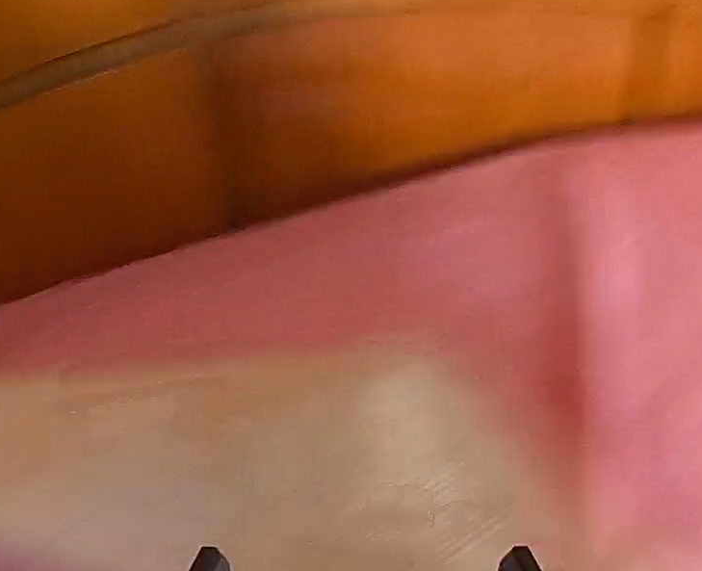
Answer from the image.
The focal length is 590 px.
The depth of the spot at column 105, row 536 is 17 centimeters.
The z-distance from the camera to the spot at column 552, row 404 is 20 centimeters.
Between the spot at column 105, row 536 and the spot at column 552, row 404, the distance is 16 centimeters.
